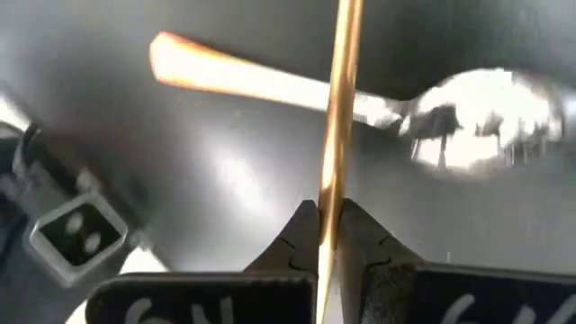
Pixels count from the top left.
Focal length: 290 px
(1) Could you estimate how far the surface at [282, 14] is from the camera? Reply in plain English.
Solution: Seen from the camera, the surface at [282, 14] lies at a depth of 4.4 inches.
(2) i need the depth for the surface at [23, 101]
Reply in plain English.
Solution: The camera is separated from the surface at [23, 101] by 8.6 inches.
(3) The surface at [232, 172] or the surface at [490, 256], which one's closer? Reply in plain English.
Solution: Looking at the surface at [490, 256] and the surface at [232, 172], what sits nearer the lens is the surface at [490, 256].
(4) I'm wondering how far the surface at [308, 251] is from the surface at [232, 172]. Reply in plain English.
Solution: In the real scene, the surface at [232, 172] and the surface at [308, 251] are separated by 3.9 inches, point to point.
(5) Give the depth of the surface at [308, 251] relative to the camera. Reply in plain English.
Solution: The estimated depth of the surface at [308, 251] from the camera is 2.7 inches.
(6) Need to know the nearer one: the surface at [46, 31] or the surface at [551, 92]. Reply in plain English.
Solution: The nearer to the camera, of the surface at [46, 31] and the surface at [551, 92], is the surface at [551, 92].
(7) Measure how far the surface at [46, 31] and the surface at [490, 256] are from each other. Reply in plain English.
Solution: The direct distance between the surface at [46, 31] and the surface at [490, 256] works out to 10.3 inches.
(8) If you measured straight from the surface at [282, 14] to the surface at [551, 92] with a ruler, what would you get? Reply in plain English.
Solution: distance from the surface at [282, 14] to the surface at [551, 92] is roughly 3.7 inches
